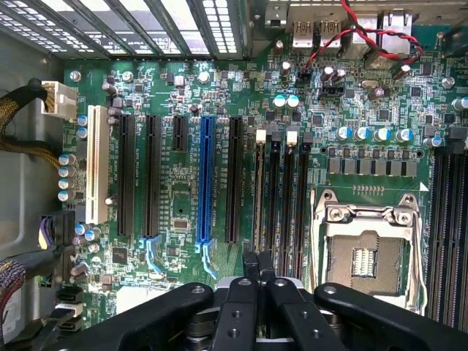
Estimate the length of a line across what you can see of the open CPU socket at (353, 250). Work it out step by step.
Physical span ≈ 7.5 cm
Edges: (311, 249), (421, 254)
Span in pixels = √((421 − 311)² + (254 − 249)²) = 110 px
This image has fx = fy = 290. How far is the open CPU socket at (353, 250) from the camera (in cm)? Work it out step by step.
Distance = focal length × physical span ÷ span in pixels = 290 × 7.5 ÷ 110 = 19.8 cm
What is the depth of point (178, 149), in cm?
20.9
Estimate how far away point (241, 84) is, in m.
0.21
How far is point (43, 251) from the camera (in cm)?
16.8
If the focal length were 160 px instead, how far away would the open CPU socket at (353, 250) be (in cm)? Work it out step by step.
Distance = focal length × physical span ÷ span in pixels = 160 × 7.5 ÷ 110 = 10.9 cm
